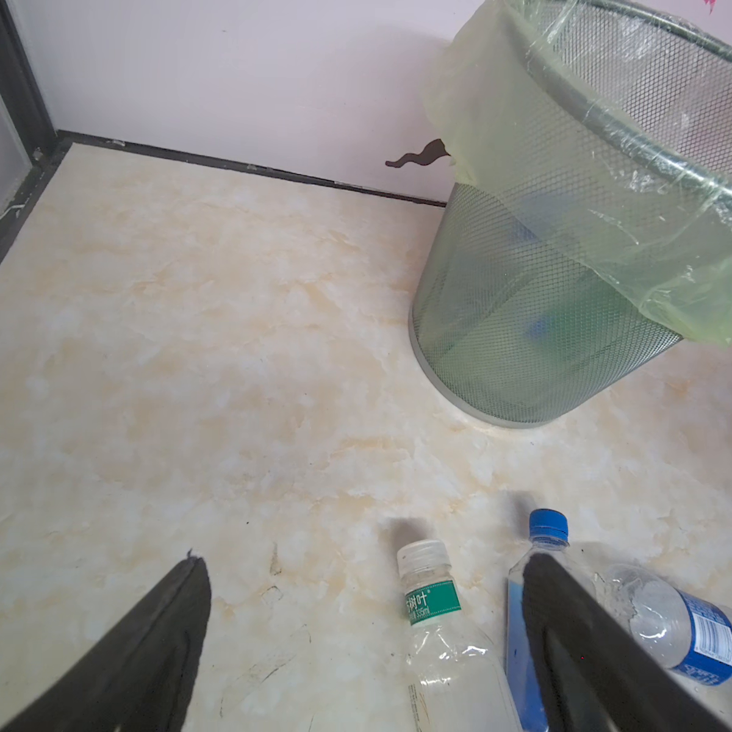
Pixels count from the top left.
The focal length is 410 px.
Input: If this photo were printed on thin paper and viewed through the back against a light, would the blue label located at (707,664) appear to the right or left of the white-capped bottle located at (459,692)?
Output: Left
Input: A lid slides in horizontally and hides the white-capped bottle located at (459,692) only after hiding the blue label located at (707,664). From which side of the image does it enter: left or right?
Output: Right
